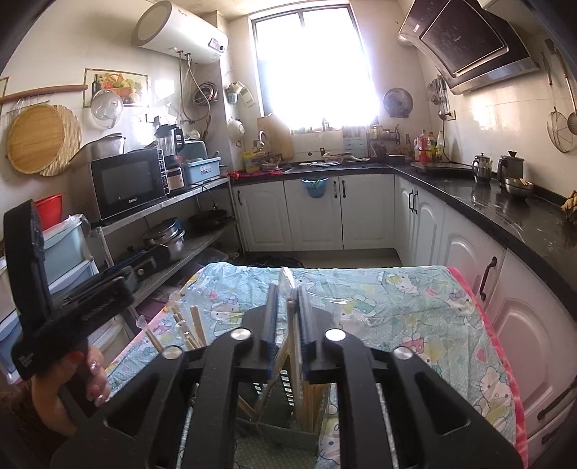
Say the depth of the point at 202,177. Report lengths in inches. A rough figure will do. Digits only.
57
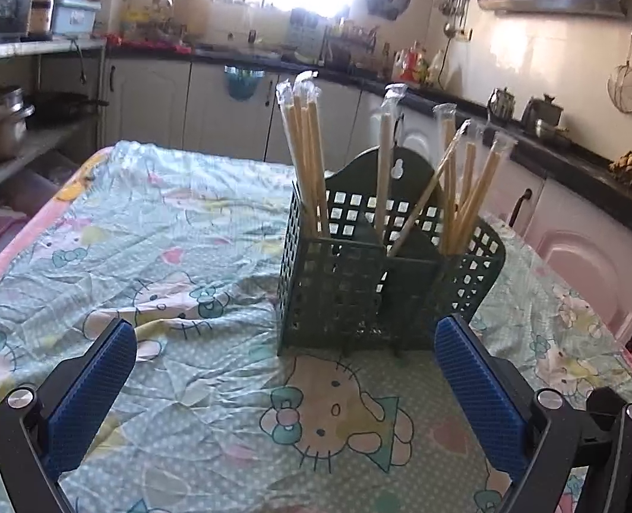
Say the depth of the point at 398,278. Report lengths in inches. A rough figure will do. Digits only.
11
